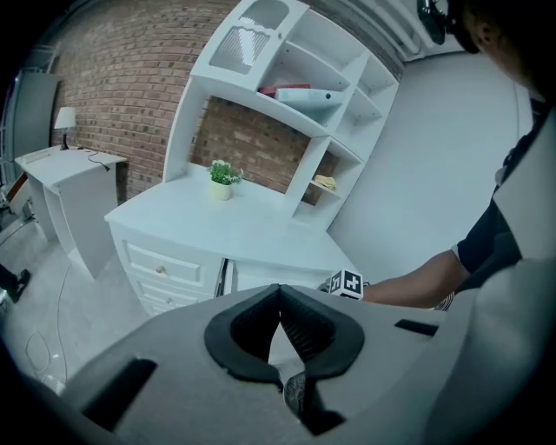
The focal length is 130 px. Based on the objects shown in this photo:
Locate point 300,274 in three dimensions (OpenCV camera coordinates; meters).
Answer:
(0.088, 0.217, 0.498)

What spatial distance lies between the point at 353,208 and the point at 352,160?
466 mm

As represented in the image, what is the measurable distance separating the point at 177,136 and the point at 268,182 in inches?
24.76

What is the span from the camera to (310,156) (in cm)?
70.9

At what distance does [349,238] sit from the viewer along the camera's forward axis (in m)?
1.016

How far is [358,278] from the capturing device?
28.2cm

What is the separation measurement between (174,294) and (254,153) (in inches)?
34.97

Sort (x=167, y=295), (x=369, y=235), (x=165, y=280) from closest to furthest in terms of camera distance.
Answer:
(x=165, y=280) < (x=167, y=295) < (x=369, y=235)

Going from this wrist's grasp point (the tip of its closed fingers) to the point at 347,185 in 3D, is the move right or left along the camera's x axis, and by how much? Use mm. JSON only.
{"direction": "right", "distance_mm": 425}

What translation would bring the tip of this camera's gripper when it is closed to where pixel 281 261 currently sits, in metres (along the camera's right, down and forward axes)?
(0.002, 0.086, 0.323)

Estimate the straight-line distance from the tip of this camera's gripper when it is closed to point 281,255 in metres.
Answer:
0.356

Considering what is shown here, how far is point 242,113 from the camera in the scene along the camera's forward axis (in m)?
0.671

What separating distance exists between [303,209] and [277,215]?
306 millimetres

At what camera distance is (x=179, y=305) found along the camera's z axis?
0.445 metres

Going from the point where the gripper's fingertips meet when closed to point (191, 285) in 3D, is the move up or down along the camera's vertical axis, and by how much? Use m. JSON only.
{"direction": "down", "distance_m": 0.182}

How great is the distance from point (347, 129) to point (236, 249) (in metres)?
1.029

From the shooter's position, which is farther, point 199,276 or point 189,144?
point 189,144

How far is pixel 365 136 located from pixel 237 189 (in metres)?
0.892

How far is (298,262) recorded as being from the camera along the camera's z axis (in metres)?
0.467

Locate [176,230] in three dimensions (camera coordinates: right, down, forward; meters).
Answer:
(-0.303, 0.032, 0.335)

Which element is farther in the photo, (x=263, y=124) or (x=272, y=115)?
(x=263, y=124)

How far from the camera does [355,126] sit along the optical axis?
2.447 feet

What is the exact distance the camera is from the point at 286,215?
2.554 feet

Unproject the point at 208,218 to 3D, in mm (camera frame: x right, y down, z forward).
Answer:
(-259, -5, 452)

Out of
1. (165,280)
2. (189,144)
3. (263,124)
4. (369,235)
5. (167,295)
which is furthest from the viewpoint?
(369,235)

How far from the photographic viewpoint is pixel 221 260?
14.25 inches

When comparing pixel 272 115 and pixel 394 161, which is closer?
pixel 272 115
